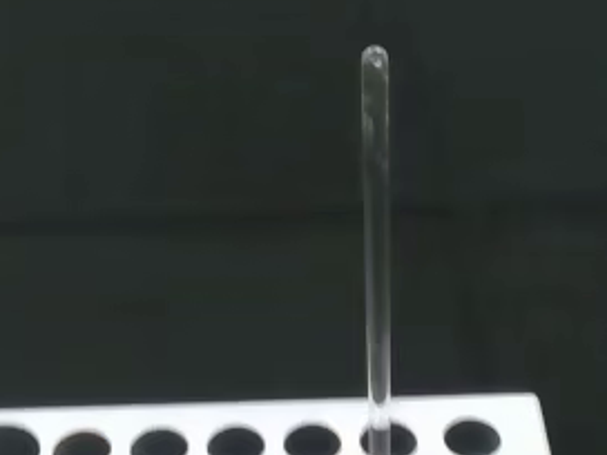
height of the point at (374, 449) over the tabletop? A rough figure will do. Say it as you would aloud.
eight centimetres
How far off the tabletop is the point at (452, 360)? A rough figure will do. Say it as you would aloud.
zero centimetres
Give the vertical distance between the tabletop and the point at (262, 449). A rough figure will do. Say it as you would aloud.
seven centimetres
